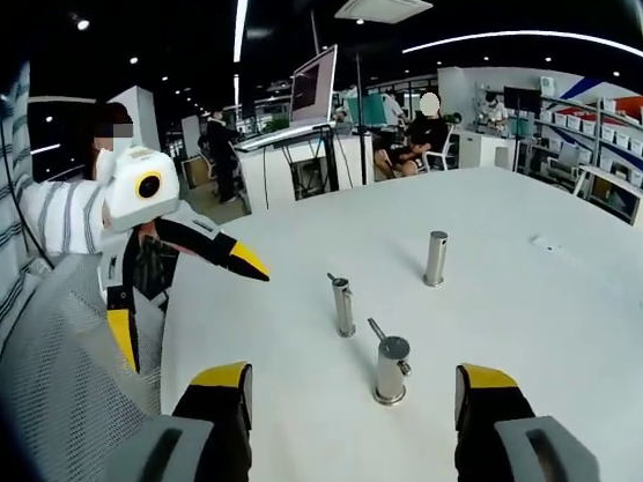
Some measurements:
Quick one: the surface at (379, 109) nearer the lens than the surface at (504, 110)? Format: JSON

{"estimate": true}

Quick one: the surface at (272, 84) nearer the lens than the surface at (419, 442)? Format: JSON

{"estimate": false}

Quick one: the surface at (140, 328) nearer the lens than the surface at (462, 392)? Format: JSON

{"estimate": false}

Give the depth of the surface at (456, 354) relative to the camera. Give it in inches. Format: JSON

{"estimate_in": 7.1}

Tell me how far it is between the surface at (272, 84) and the surface at (462, 392). Give it in inches. Format: JSON

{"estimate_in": 217.6}

